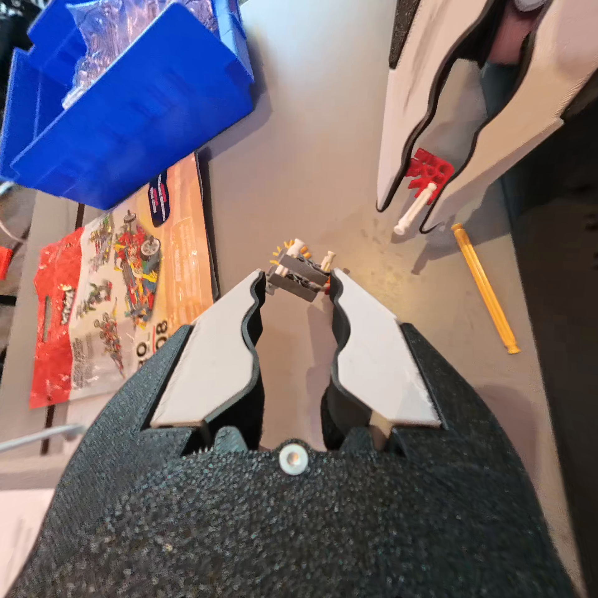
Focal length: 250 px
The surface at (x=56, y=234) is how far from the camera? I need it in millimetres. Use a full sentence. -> From the viewpoint of this photo, the surface at (x=56, y=234) is 418 millimetres away.
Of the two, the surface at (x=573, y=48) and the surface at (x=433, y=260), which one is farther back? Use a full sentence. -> Depth comparison of the surface at (x=573, y=48) and the surface at (x=433, y=260): the farther is the surface at (x=433, y=260).
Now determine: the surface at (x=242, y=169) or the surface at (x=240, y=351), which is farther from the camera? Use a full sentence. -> When the surface at (x=242, y=169) and the surface at (x=240, y=351) are compared by camera distance, the farther is the surface at (x=242, y=169).
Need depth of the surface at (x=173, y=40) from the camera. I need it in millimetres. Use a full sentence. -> The z-distance from the camera to the surface at (x=173, y=40) is 196 millimetres.
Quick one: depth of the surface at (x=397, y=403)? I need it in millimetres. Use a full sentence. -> The depth at the surface at (x=397, y=403) is 66 millimetres.
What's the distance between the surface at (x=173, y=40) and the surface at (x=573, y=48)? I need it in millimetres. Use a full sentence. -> In the real scene, the surface at (x=173, y=40) and the surface at (x=573, y=48) are separated by 249 millimetres, point to point.
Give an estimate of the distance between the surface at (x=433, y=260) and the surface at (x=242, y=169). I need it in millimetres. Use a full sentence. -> From the surface at (x=433, y=260) to the surface at (x=242, y=169) it is 209 millimetres.
